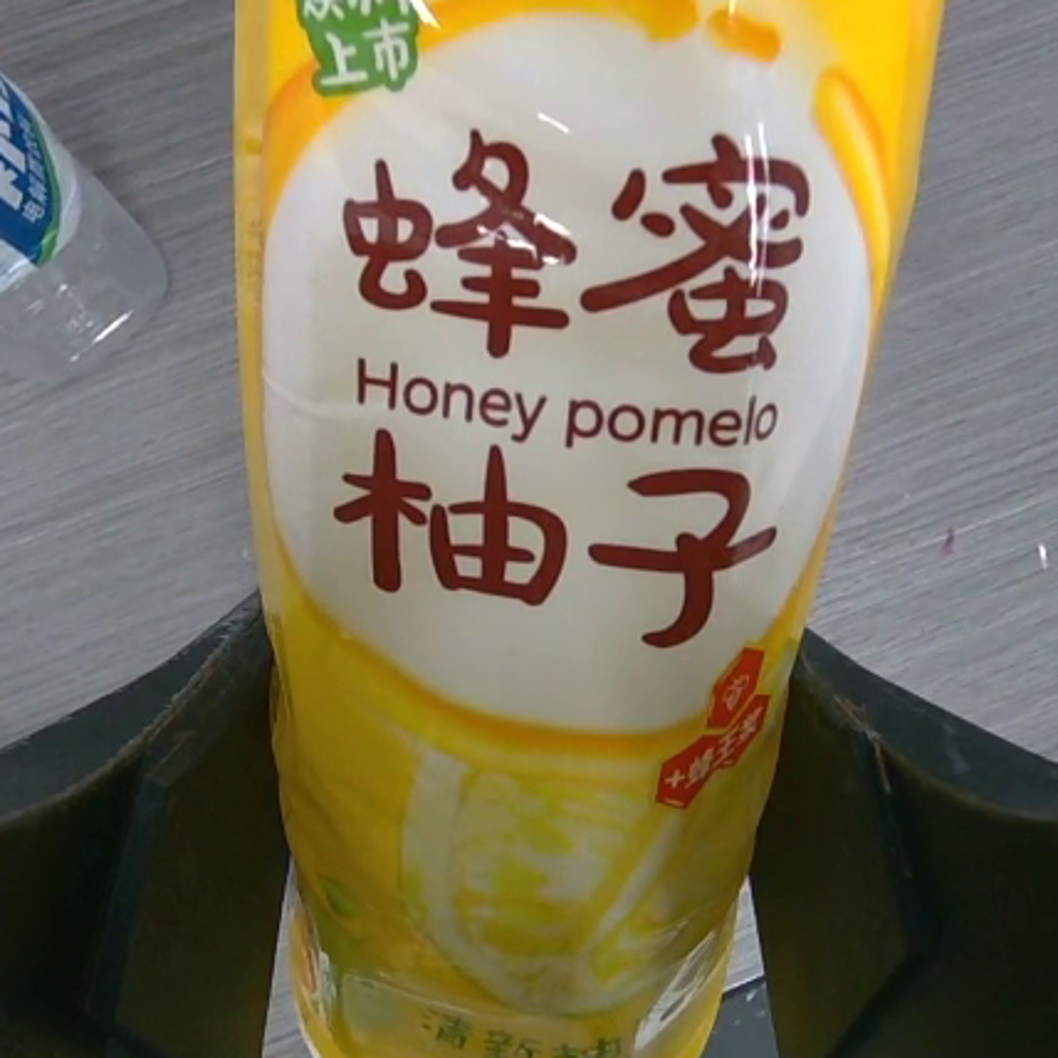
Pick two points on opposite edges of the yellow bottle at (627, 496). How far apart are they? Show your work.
True size: about 5.0 cm
Endpoints: (253, 496), (836, 496)
Size in pixels = 836 - 253 = 583 px
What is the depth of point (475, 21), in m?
0.066
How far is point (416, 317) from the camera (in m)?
0.073
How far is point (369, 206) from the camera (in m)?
0.071
